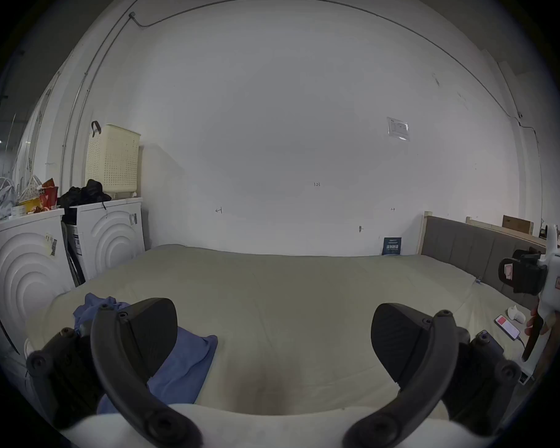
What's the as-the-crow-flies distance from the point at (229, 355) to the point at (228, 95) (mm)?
Roughly 1418 millimetres.

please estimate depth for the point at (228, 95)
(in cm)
Roughly 98.5 centimetres.

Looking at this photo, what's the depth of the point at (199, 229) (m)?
Roughly 1.157 metres.

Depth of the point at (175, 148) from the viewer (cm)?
Roughly 105.2 centimetres.

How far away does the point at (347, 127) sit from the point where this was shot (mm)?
Roughly 1041 millimetres.

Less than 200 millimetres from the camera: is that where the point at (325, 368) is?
No.

